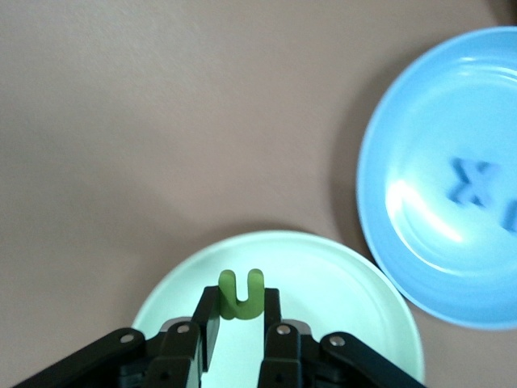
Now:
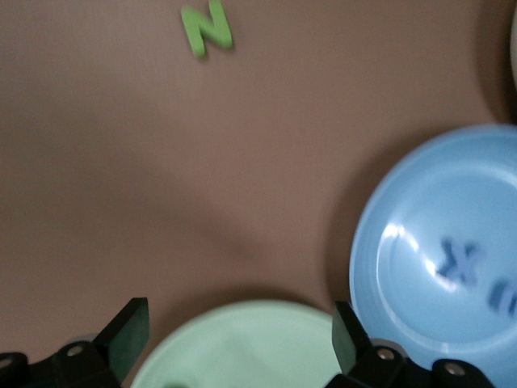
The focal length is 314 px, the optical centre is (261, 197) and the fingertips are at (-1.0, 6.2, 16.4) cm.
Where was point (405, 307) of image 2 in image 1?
[418, 239]
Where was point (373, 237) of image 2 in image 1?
[379, 169]
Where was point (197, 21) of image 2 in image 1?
out of view
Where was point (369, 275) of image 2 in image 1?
[379, 206]
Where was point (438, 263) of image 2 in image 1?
[449, 187]
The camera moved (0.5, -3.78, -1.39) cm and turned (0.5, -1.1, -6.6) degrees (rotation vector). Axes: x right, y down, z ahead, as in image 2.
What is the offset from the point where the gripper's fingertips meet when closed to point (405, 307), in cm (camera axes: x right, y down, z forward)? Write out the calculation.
Same point in image 1: (418, 239)
Lens distortion: small
With the camera's turn undone = (418, 239) rotated by (-0.5, 1.1, 6.6) degrees = (420, 261)
Shift in y = 261 - 307 = -46 px
Pixels from centre = 261 - 197 = 64 px
Depth = (focal length * move down - pixels from centre * move ahead) / shift = (314 * (-3.78) - 64 * (-1.39)) / (-46) = (-1186.92 - (-88.96)) / (-46) = -1097.96 / (-46) = 23.9 cm
Right of the camera: about 11.1 cm
Down from the camera: about 8.5 cm
Offset = (right, down, depth) - fingertips = (11.1, 8.5, 23.9) - (-1.0, 6.2, 16.4) = (12.1, 2.3, 7.5) cm
Between the fingers? no
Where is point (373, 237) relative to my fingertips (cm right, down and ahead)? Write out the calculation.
Same point in image 1: (379, 169)
Lens distortion: small
With the camera's turn undone = (379, 169) rotated by (-0.5, 1.1, 6.6) degrees = (388, 186)
Shift in y = 186 - 237 = -51 px
Pixels from centre = 186 - 197 = -11 px
Depth = (focal length * move down - pixels from centre * move ahead) / shift = (314 * (-3.78) - (-11) * (-1.39)) / (-51) = (-1186.92 - 15.29) / (-51) = -1202.21 / (-51) = 23.6 cm
Right of the camera = (x - centre x) * depth / focal length = (373 - 261) * 23.6 / 314 = 8.4 cm
Down from the camera = (y - centre y) * depth / focal length = (237 - 197) * 23.6 / 314 = 3.0 cm
Offset = (right, down, depth) - fingertips = (8.4, 3.0, 23.6) - (-1.0, 6.2, 16.4) = (9.4, -3.2, 7.2) cm
Between the fingers? no
